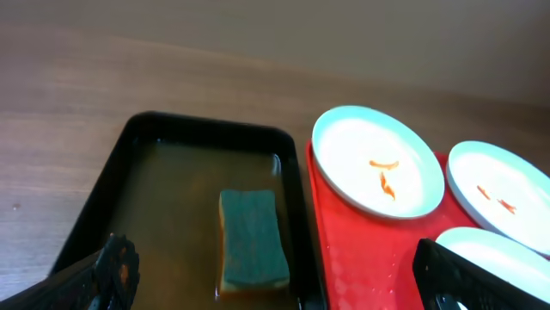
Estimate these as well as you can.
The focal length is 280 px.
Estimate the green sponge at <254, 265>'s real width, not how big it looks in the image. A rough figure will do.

0.05 m

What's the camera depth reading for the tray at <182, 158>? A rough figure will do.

0.32 m

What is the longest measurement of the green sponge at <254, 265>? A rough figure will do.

0.09 m

